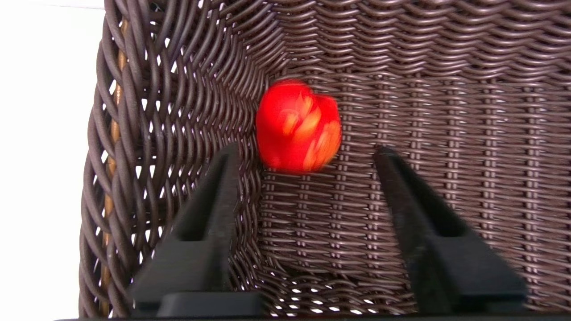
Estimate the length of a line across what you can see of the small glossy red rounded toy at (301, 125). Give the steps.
Physical size ≈ 4.6 cm
Edges: (257, 127), (340, 125)
Size in the image = √((340 - 257)² + (127 - 125)²) = 83 px
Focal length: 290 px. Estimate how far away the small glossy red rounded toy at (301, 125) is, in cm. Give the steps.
Distance = focal length × physical size / size in the image = 290 × 4.6 / 83 = 16.1 cm
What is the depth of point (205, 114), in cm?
12.7
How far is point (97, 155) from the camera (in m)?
0.090
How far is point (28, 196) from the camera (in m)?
0.217
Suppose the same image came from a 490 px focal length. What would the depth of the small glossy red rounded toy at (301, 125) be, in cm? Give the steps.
Distance = focal length × physical size / size in the image = 490 × 4.6 / 83 = 27.2 cm
